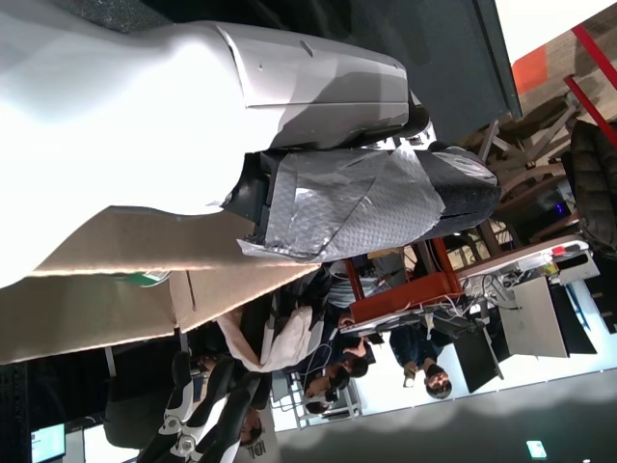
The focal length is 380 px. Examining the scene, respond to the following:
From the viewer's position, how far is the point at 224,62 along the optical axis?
0.091 meters

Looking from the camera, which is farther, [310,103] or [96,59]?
[310,103]

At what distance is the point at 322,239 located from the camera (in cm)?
10.9

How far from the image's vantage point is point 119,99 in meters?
0.077

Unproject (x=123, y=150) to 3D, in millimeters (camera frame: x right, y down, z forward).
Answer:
(-41, -17, 81)

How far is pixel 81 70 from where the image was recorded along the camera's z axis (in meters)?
0.074

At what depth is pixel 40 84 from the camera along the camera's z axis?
6.9 centimetres

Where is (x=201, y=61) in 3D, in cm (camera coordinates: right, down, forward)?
(-2.7, -3.9, 8.8)

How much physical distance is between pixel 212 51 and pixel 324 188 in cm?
4.4

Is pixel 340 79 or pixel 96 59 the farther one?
pixel 340 79

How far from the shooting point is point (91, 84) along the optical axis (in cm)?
7.4

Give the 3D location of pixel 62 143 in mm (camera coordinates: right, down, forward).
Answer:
(-49, -17, 72)

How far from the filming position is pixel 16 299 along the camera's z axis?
1.330 ft

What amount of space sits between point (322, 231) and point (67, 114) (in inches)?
2.55

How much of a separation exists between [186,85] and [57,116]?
1.05 inches

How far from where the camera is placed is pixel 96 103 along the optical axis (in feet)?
0.244

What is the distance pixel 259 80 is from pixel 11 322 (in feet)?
1.461

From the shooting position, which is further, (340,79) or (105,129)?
(340,79)

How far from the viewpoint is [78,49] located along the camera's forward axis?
0.074 meters

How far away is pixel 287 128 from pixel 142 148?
39 mm

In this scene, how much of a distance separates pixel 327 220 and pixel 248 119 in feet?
0.112
